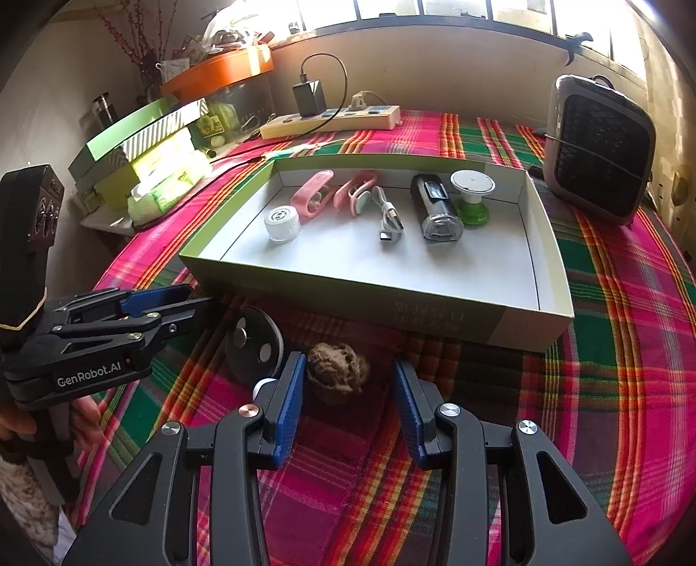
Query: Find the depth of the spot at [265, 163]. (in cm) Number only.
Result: 34.0
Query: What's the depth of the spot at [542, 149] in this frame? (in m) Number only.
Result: 0.277
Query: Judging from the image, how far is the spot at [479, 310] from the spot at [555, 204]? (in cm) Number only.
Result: 18.9
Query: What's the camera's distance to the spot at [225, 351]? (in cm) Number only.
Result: 13.9
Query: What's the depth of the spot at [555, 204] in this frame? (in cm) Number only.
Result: 18.9
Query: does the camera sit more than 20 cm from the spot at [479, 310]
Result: No.
